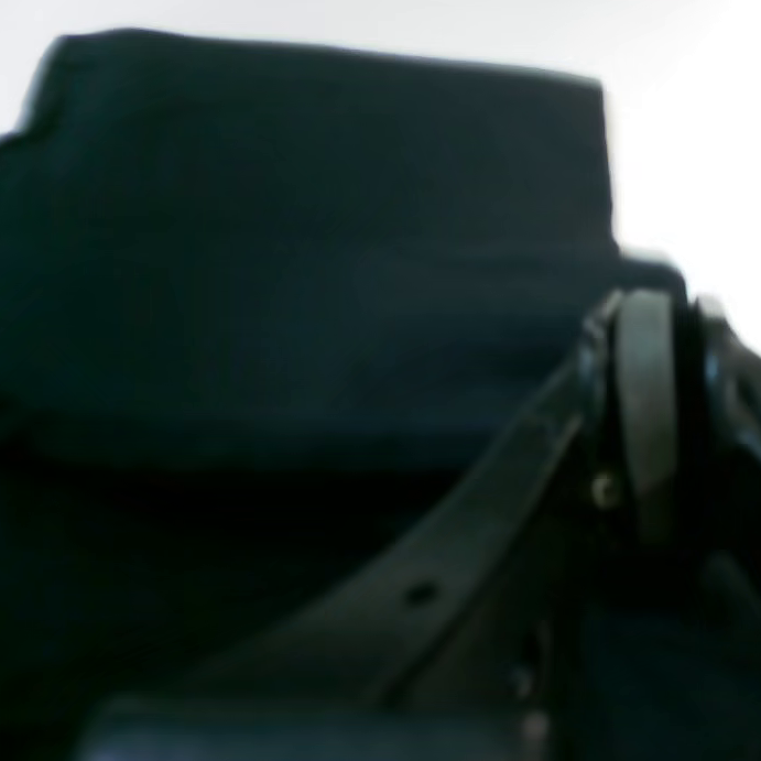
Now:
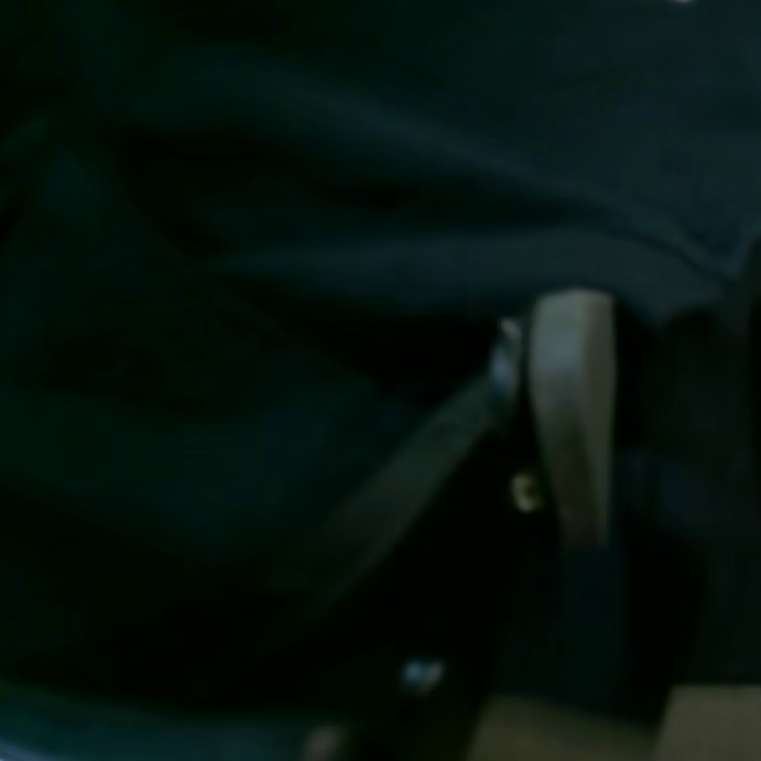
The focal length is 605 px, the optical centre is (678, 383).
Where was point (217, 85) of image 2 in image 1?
out of view
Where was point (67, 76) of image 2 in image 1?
out of view
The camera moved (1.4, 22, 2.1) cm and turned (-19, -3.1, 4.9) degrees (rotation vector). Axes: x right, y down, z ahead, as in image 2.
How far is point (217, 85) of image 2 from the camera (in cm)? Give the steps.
Same point in image 1: out of view, so can't triangulate
Estimated depth ≈ 13.0 cm
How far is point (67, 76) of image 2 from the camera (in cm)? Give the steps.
Same point in image 1: out of view, so can't triangulate
Estimated depth ≈ 12.6 cm
